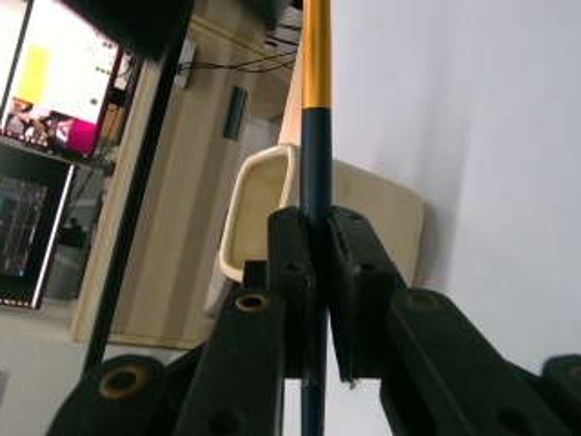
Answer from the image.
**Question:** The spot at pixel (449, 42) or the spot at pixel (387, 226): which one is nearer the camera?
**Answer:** The spot at pixel (387, 226).

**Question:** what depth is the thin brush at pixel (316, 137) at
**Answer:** 0.09 m.

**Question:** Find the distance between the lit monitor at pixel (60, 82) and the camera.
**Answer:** 1.51 m.

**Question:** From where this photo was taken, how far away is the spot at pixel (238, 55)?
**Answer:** 1.50 m.

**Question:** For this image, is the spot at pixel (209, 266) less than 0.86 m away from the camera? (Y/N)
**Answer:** N.

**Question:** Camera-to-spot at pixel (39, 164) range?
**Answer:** 1.51 m.

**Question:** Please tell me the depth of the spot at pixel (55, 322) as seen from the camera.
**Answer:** 1.42 m.

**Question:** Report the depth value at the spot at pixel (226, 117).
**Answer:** 1.50 m.

